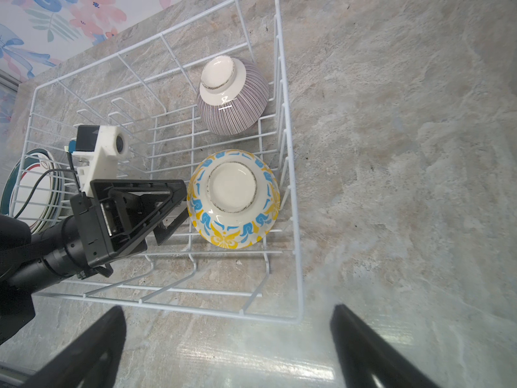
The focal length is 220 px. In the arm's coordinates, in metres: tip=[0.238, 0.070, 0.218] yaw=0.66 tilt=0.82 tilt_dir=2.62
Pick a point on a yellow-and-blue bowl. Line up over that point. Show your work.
Yellow-and-blue bowl: pixel (232, 198)
Going straight down, the gripper lands at: (286, 279)
Error right in the picture ≈ -0.038 m
Error up in the picture ≈ 0.083 m
Picture right, in the arm's axes = (cos(yaw), sin(yaw)) = (cos(0.66), sin(0.66)) = (0.790, 0.613)
Picture up, in the arm's axes = (-sin(yaw), cos(yaw)) = (-0.613, 0.790)
Move = error right * picture right + error up * picture up = -0.038 * (0.790, 0.613) + 0.083 * (-0.613, 0.790) = (-0.081, 0.042) m
Goal = tip + move = (0.238, 0.070) + (-0.081, 0.042) = (0.157, 0.112) m
Distance to move = sqrt((-0.081)^2 + 0.042^2) = 0.091 m
Lined up before the move (within 0.02 m)? 0.091 >= 0.02, so no
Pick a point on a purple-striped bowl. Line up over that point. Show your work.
Purple-striped bowl: pixel (232, 97)
Going straight down, the gripper lands at: (286, 279)
Error right in the picture ≈ -0.044 m
Error up in the picture ≈ 0.216 m
Picture right, in the arm's axes = (cos(yaw), sin(yaw)) = (cos(0.66), sin(0.66)) = (0.790, 0.613)
Picture up, in the arm's axes = (-sin(yaw), cos(yaw)) = (-0.613, 0.790)
Move = error right * picture right + error up * picture up = -0.044 * (0.790, 0.613) + 0.216 * (-0.613, 0.790) = (-0.167, 0.144) m
Goal = tip + move = (0.238, 0.070) + (-0.167, 0.144) = (0.071, 0.214) m
Distance to move = sqrt((-0.167)^2 + 0.144^2) = 0.221 m
Lined up before the move (within 0.02 m)? 0.221 >= 0.02, so no
